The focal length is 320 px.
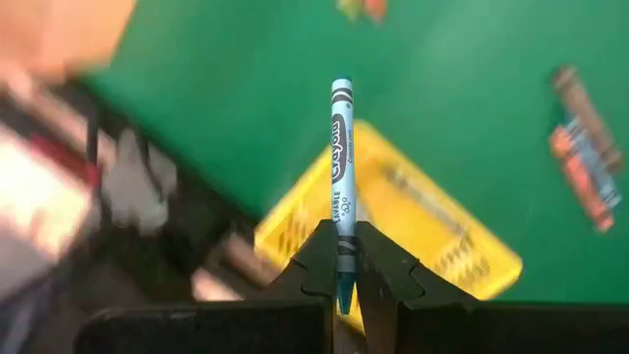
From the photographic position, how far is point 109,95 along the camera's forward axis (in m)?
0.262

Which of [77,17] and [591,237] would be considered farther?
[591,237]

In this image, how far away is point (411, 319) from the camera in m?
0.054

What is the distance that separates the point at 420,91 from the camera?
233 mm

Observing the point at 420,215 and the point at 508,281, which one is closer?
the point at 508,281

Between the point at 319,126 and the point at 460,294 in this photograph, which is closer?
the point at 460,294

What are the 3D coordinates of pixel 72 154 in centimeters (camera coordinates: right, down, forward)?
(-20.4, -2.1, 26.2)

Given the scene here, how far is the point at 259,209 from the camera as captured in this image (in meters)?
0.287

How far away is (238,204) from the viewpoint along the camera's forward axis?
28.7 centimetres

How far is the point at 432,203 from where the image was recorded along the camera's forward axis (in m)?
0.254

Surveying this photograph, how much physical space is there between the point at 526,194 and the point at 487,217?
1.33 inches

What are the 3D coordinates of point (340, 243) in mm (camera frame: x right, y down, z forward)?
(7, 18, 92)

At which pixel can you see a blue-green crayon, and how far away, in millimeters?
[341,177], 105 millimeters

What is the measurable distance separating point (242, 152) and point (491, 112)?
0.644 feet

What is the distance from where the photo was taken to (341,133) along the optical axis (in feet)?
0.358

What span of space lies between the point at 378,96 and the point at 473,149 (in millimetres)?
84

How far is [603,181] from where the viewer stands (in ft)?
0.776

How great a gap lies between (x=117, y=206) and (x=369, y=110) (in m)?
0.203

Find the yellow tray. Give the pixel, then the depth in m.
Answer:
(423, 221), 0.266 m
